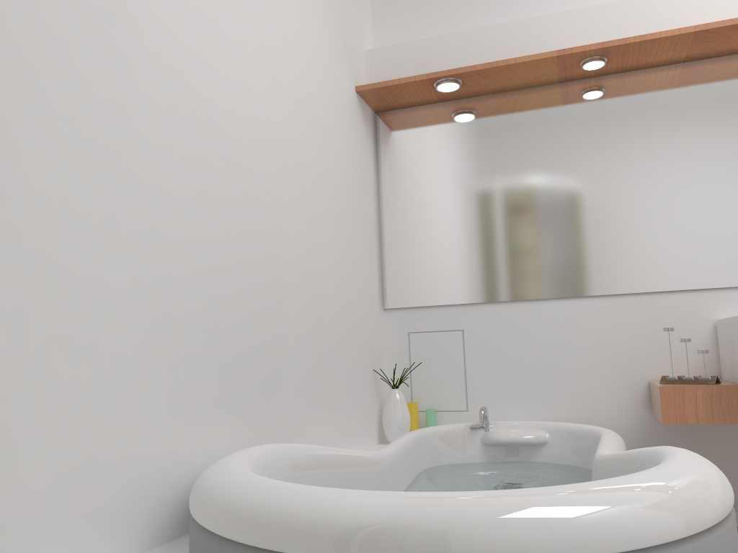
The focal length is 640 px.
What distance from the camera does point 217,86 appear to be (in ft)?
5.22

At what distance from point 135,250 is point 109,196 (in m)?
0.12

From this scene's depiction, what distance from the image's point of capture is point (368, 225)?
8.74ft

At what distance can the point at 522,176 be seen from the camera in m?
2.64

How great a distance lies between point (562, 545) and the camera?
0.80m

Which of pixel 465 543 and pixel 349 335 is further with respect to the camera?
pixel 349 335

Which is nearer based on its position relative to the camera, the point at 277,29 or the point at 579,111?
the point at 277,29

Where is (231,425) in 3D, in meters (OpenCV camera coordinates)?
(-0.33, 0.36, 1.53)

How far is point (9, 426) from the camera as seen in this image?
3.12 feet

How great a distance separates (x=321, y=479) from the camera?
1.58 metres

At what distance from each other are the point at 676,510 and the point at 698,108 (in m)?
2.03

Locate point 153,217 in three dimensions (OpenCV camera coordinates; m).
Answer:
(-0.44, -0.12, 1.31)

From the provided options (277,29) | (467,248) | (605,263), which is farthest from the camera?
(467,248)

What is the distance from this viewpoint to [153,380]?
1.27 m

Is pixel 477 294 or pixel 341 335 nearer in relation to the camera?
pixel 341 335

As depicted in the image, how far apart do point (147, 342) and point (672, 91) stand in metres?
2.20

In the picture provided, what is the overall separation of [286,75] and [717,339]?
180 cm

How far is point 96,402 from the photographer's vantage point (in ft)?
3.68

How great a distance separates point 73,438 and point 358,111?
6.25ft

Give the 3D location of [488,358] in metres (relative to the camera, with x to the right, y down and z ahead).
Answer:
(0.49, 0.33, 2.62)

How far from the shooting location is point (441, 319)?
2694 mm

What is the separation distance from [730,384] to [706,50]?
4.10ft

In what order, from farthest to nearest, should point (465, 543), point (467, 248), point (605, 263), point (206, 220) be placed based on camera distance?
point (467, 248)
point (605, 263)
point (206, 220)
point (465, 543)
